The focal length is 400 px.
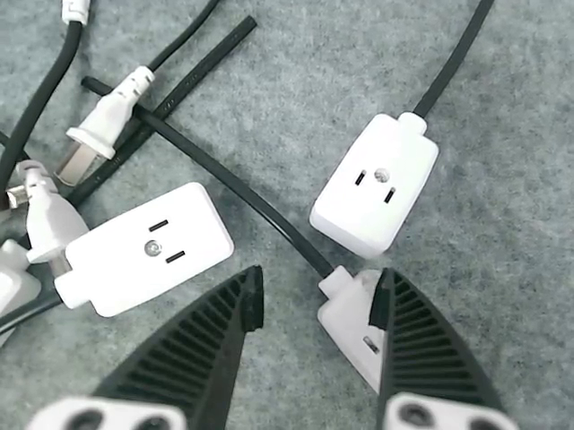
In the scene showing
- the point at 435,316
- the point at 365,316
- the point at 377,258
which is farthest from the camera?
the point at 377,258

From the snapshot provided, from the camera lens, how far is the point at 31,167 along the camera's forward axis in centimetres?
15.4

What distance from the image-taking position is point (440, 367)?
0.089 metres

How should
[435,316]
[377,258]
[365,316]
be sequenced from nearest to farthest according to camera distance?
[435,316], [365,316], [377,258]

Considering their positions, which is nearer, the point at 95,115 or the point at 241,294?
the point at 241,294

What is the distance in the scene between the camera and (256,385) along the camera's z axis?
0.504 ft

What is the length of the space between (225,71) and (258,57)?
0.61 inches

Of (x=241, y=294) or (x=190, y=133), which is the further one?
(x=190, y=133)

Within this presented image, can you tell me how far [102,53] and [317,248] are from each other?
124 mm

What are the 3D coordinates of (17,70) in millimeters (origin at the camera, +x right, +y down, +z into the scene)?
(-118, -62, 171)

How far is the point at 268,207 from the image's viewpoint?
15.7 centimetres

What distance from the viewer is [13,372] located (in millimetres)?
152

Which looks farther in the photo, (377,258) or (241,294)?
(377,258)

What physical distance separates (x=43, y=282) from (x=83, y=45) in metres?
0.101

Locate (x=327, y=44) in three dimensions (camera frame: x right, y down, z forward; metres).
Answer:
(0.014, -0.075, 0.177)

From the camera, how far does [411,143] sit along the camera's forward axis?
0.150 m

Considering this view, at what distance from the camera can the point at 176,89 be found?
0.553 ft

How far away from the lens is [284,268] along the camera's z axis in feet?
0.528

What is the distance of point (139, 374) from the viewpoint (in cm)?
8.4

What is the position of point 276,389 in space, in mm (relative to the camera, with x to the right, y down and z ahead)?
(-7, 66, 154)

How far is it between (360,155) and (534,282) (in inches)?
3.47
